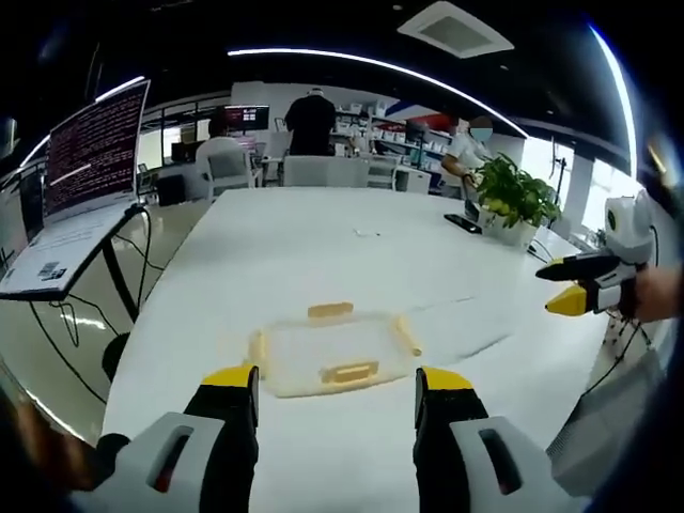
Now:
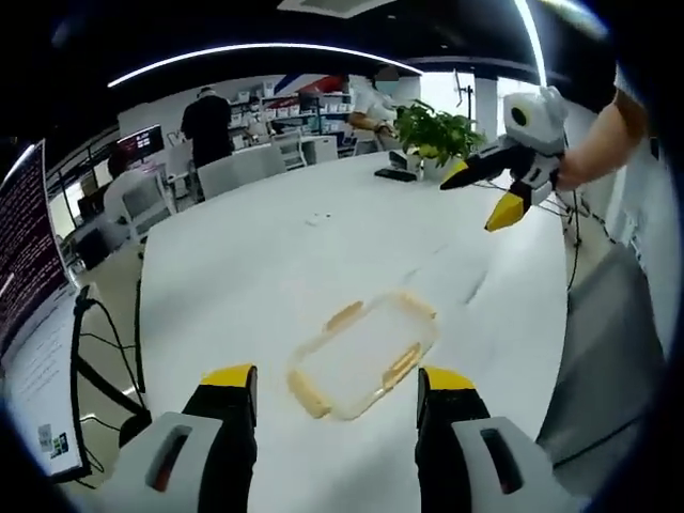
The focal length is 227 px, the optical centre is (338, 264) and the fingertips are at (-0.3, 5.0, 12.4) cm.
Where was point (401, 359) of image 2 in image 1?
[350, 367]
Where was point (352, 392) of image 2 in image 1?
[293, 376]
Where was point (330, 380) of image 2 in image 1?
[283, 356]
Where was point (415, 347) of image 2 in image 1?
[371, 364]
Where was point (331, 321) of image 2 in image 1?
[314, 308]
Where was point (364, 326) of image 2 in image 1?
[346, 330]
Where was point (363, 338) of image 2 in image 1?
[337, 339]
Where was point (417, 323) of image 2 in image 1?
[396, 351]
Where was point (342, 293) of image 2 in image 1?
[345, 296]
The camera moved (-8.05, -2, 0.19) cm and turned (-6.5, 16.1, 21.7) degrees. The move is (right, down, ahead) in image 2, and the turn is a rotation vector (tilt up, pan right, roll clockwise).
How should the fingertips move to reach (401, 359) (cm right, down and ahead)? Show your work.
Same point in image 1: (350, 367)
Lens distortion: small
Corrected for the turn = (350, 367) rotated by (6.5, -16.1, -21.7) degrees = (319, 339)
Shift in x = 319 - 401 = -82 px
Pixels from centre = 319 - 338 = -19 px
Depth = (focal length * move right - pixels from centre * move ahead) / shift = (227 * (-8.05) - (-19) * 0.19) / (-82) = (-1827.35 - (-3.61)) / (-82) = -1823.74 / (-82) = 22.2 cm
Right of the camera ~ 6.7 cm
Down from the camera ~ 10.2 cm
Offset = (right, down, depth) - fingertips = (6.7, 10.2, 22.2) - (-0.3, 5.0, 12.4) = (7.0, 5.2, 9.8) cm
Would closing now pinch that exact spot? no
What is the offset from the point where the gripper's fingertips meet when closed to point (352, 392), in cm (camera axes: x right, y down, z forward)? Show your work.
Same point in image 1: (293, 376)
Lens distortion: noticeable, but triangulation still works here
Corrected for the turn = (293, 376) rotated by (6.5, -16.1, -21.7) degrees = (270, 373)
Shift in x = 270 - 352 = -82 px
Pixels from centre = 270 - 338 = -68 px
Depth = (focal length * move right - pixels from centre * move ahead) / shift = (227 * (-8.05) - (-68) * 0.19) / (-82) = (-1827.35 - (-12.92)) / (-82) = -1814.43 / (-82) = 22.1 cm
Right of the camera ~ 1.5 cm
Down from the camera ~ 14.1 cm
Offset = (right, down, depth) - fingertips = (1.5, 14.1, 22.1) - (-0.3, 5.0, 12.4) = (1.8, 9.1, 9.7) cm
Would closing now pinch that exact spot? no
